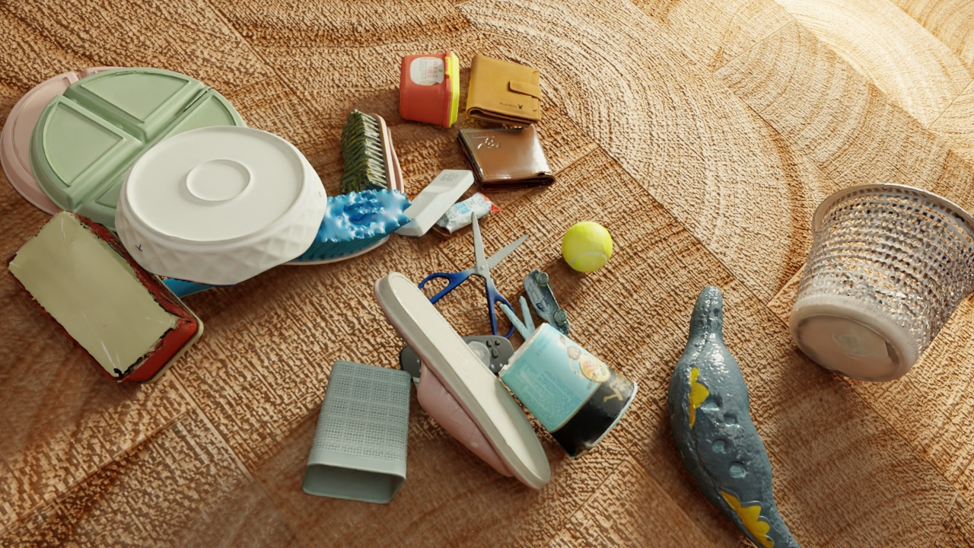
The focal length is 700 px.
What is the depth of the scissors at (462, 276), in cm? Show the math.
Opposite edges: (420, 282), (514, 330)
Physical size parallel to the image plane ≈ 12.8 cm
Apparent size = √((514 − 420)² + (330 − 282)²) = 106 px
Depth = focal length × physical size / apparent size = 700 × 12.8 / 106 = 84.5 cm
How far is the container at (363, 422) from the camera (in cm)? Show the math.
Opposite edges: (372, 365), (348, 500)
Physical size parallel to the image plane ≈ 13.4 cm
Apparent size = √((372 − 348)² + (500 − 365)²) = 137 px
Depth = focal length × physical size / apparent size = 700 × 13.4 / 137 = 68.5 cm
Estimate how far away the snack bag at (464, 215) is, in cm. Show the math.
Opposite edges: (436, 226), (490, 200)
Physical size parallel to the image plane ≈ 7.8 cm
Apparent size = √((490 − 436)² + (226 − 200)²) = 60 px
Depth = focal length × physical size / apparent size = 700 × 7.8 / 60 = 91.0 cm
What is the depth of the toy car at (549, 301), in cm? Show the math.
Opposite edges: (534, 269), (566, 334)
Physical size parallel to the image plane ≈ 8.8 cm
Apparent size = √((566 − 534)² + (334 − 269)²) = 72 px
Depth = focal length × physical size / apparent size = 700 × 8.8 / 72 = 85.6 cm
